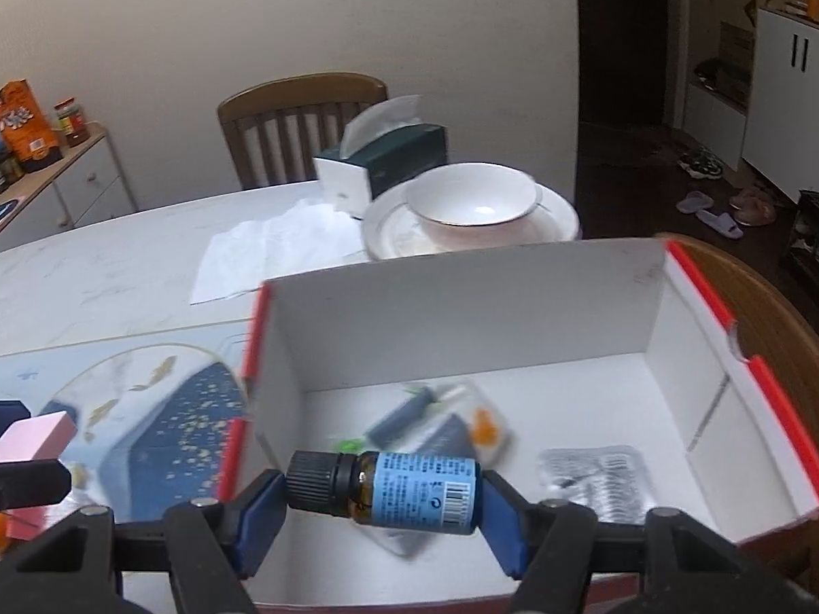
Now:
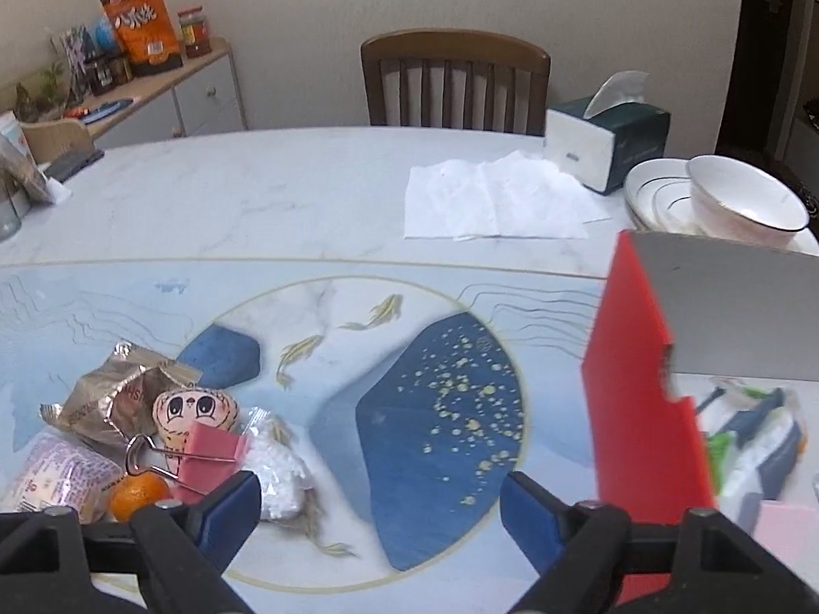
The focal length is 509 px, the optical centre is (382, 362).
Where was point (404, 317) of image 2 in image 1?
[174, 374]
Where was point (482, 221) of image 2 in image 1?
[253, 276]
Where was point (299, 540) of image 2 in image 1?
hidden
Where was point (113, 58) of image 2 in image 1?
[3, 159]
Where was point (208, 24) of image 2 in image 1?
[84, 112]
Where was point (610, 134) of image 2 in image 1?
[362, 169]
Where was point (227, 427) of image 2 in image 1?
hidden
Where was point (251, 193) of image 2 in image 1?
[90, 283]
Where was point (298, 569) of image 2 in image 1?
hidden
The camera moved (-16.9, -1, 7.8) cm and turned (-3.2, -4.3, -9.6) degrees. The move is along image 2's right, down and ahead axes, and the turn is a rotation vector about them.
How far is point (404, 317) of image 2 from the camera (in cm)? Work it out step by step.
Same point in image 1: (174, 374)
Lens distortion: too large to triangulate
Depth by eye ~ 36.7 cm
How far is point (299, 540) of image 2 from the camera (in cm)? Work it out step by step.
Same point in image 1: hidden, so can't triangulate
Depth by eye ~ 25.4 cm
